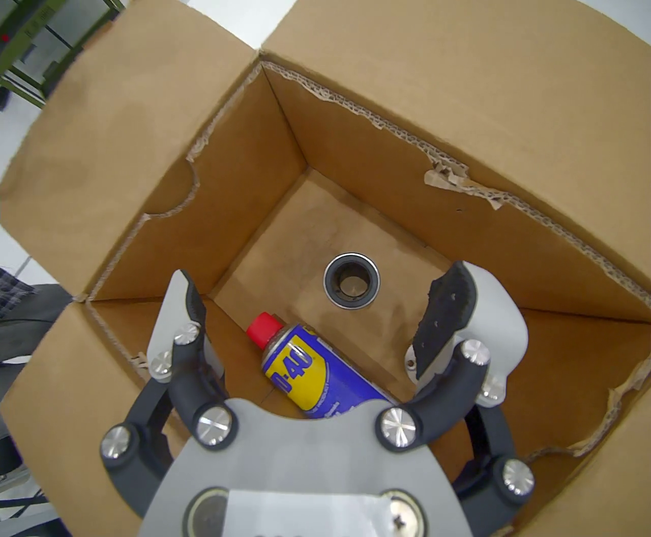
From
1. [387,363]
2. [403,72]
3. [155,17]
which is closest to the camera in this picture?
[403,72]

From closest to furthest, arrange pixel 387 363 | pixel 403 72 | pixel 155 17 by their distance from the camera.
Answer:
pixel 403 72 < pixel 155 17 < pixel 387 363

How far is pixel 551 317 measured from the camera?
0.182m

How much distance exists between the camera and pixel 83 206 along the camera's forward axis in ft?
0.573

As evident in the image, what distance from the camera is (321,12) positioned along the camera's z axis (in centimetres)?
15.3

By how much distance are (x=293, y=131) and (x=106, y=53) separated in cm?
16.0

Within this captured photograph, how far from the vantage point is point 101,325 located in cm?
17.3

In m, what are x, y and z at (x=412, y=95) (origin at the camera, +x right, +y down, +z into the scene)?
(0.055, -0.094, 0.134)

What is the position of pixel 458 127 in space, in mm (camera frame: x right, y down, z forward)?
(77, -72, 127)

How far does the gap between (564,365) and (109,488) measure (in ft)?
1.020

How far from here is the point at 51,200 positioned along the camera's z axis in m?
0.176

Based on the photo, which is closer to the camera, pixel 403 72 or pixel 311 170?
pixel 403 72

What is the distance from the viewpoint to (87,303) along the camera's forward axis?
17.8 centimetres

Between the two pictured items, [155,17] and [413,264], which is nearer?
[155,17]

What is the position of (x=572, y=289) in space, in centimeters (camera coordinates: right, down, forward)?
(16.5, 1.9, 14.3)

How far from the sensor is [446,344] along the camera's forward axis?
7.4cm

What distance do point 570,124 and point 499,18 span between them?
0.247 ft

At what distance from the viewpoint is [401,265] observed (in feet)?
0.907

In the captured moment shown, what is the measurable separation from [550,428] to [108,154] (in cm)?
34.5

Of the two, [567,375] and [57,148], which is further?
[57,148]

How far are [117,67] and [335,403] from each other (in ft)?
1.072

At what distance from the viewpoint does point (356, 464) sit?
0.051 meters

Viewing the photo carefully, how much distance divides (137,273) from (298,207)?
7.26 inches
